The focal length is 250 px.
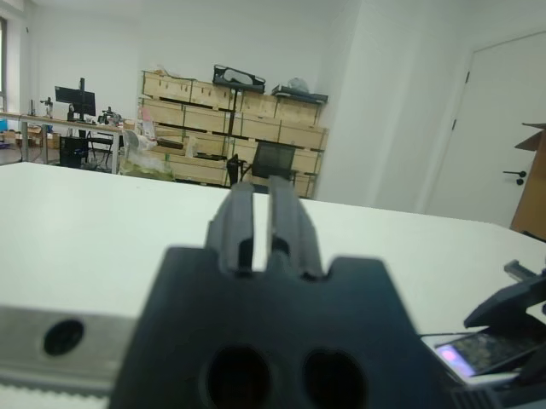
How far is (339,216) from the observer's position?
601mm

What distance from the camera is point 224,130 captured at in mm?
2883

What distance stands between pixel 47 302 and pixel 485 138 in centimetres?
276.2

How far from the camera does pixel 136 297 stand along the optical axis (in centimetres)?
22.6

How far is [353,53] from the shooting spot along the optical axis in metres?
2.31

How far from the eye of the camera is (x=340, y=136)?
2.56 m

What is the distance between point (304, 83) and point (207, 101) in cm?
108.3

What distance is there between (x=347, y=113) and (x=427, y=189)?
1.10 meters

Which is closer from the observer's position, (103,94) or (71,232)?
(71,232)

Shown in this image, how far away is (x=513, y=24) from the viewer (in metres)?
1.76

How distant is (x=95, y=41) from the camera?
135.26 inches

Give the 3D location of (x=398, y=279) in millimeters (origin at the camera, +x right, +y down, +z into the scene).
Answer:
(191, 101, 348)

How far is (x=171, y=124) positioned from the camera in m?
2.84

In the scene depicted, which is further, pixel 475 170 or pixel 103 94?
pixel 103 94

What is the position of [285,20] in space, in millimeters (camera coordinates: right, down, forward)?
(273, -2051, 2752)

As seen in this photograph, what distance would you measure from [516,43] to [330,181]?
1.76 m

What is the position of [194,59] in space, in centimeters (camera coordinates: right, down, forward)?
(-73.9, -163.9, 279.5)

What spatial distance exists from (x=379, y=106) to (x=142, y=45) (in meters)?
2.61

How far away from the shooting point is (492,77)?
6.480 ft

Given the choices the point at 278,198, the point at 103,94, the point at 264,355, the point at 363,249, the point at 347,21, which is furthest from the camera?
the point at 103,94

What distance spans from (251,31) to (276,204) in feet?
10.79

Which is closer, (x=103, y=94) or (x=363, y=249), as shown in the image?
(x=363, y=249)

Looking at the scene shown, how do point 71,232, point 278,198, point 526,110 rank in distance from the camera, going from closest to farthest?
1. point 278,198
2. point 71,232
3. point 526,110
